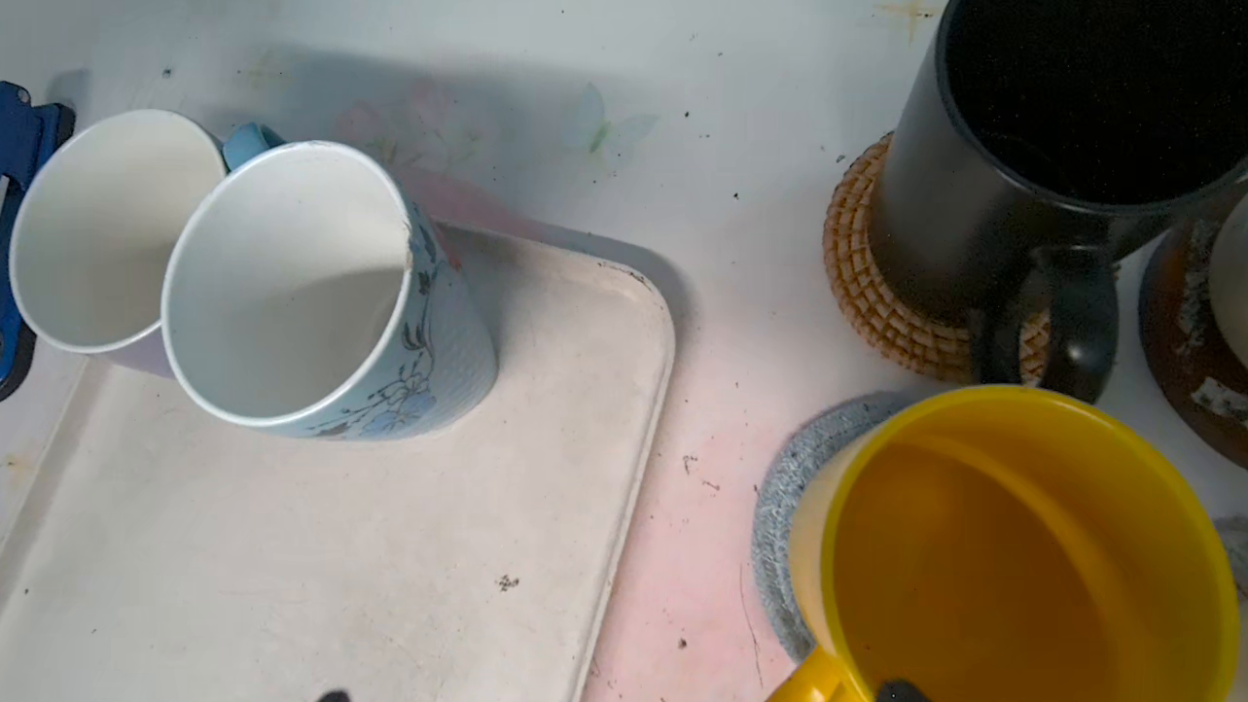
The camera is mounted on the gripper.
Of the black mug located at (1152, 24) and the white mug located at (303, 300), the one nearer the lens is the black mug.
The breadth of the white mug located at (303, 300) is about 8 cm.
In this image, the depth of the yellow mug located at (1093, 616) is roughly 17 cm.
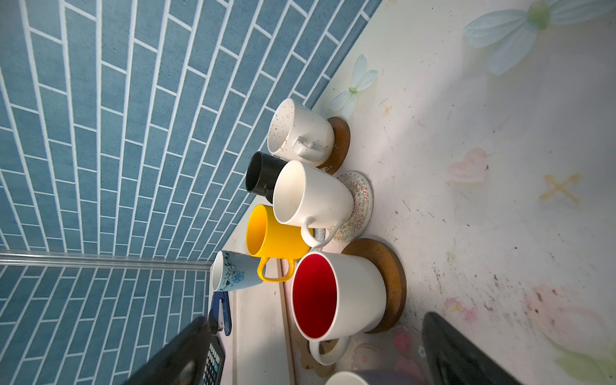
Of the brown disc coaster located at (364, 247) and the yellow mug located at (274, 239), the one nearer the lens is the brown disc coaster.
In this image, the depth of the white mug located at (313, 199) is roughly 27 cm.
